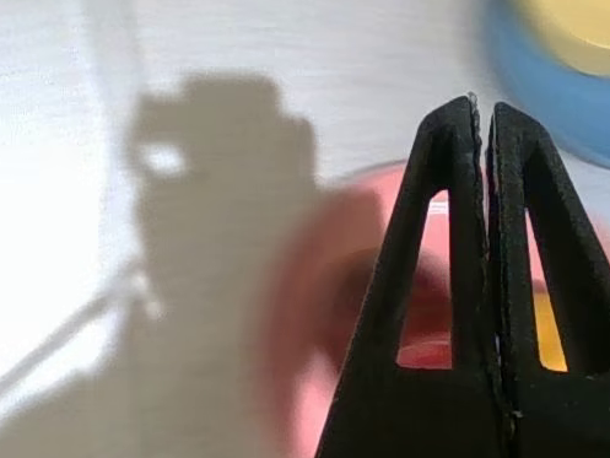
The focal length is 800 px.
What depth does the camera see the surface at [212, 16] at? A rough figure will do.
It's roughly 0.48 m from the lens.
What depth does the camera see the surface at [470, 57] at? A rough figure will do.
It's roughly 0.46 m from the lens.
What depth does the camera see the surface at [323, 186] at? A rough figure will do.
It's roughly 0.43 m from the lens.
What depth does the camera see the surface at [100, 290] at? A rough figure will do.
It's roughly 0.42 m from the lens.
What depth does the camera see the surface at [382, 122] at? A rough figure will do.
It's roughly 0.44 m from the lens.
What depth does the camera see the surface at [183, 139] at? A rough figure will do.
It's roughly 0.45 m from the lens.
